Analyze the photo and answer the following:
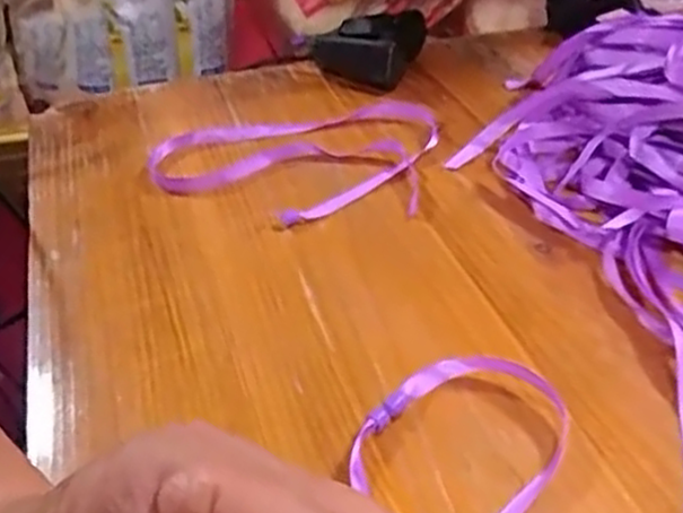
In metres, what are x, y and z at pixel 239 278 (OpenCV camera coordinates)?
(-0.054, 0.012, 0.425)

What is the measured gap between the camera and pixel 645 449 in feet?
1.074

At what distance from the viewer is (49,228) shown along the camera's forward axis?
478mm

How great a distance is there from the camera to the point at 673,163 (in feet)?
1.465

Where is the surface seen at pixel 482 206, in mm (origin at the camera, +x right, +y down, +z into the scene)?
(82, -29, 476)

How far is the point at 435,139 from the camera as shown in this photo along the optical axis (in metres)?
0.531

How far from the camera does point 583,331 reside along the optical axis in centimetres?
38.4

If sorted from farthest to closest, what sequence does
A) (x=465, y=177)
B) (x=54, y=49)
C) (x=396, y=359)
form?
(x=54, y=49) > (x=465, y=177) > (x=396, y=359)

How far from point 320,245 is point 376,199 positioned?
0.056 metres

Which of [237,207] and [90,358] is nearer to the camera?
[90,358]

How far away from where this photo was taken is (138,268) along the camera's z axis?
44.1 centimetres

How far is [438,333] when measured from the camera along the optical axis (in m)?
0.385

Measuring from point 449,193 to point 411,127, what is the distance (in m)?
0.075

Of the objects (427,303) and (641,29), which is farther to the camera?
(641,29)

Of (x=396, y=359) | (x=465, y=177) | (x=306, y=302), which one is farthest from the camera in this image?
(x=465, y=177)

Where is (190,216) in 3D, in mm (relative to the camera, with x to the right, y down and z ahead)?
(-90, -24, 478)

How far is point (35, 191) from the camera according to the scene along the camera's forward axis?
20.33 inches

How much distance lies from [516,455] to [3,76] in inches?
20.73

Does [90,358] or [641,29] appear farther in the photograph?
[641,29]

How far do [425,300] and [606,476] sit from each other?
0.125m

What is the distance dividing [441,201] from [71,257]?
217 millimetres

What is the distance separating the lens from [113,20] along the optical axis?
2.135 feet

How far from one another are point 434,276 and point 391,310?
0.120ft
